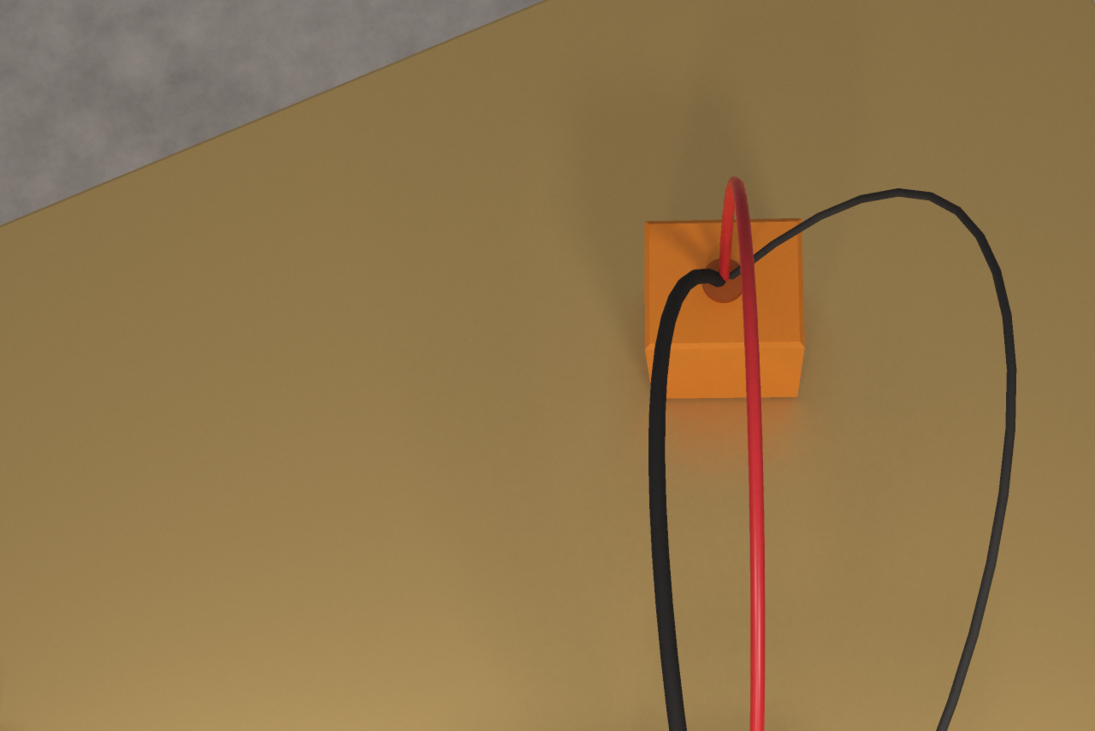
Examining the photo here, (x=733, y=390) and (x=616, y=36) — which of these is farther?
(x=616, y=36)

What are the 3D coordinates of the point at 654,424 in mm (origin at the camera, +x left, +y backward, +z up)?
(-38, -733, -21)

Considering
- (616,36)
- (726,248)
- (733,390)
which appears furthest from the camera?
(616,36)

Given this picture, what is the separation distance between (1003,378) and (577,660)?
23.0 centimetres

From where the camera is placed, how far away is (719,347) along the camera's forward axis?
2.742ft

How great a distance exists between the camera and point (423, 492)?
927mm

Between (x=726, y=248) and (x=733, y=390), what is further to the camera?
(x=733, y=390)

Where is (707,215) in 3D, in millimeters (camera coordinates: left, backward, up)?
(-75, -947, 70)

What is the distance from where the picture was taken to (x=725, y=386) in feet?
2.959

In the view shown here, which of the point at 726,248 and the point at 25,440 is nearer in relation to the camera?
the point at 726,248

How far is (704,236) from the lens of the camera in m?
0.846

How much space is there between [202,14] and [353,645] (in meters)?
1.167

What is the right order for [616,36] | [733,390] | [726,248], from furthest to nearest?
[616,36]
[733,390]
[726,248]

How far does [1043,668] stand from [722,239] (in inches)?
9.75

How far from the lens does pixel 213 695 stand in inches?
35.97

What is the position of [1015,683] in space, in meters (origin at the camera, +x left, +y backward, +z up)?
(-0.203, -0.885, -0.138)

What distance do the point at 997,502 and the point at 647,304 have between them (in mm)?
257

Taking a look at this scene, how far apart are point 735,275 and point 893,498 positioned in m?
0.145

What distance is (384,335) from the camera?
3.106 ft

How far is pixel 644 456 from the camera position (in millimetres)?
923

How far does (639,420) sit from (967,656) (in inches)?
13.19

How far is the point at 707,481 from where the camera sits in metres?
0.917

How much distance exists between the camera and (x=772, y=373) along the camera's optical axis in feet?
2.880
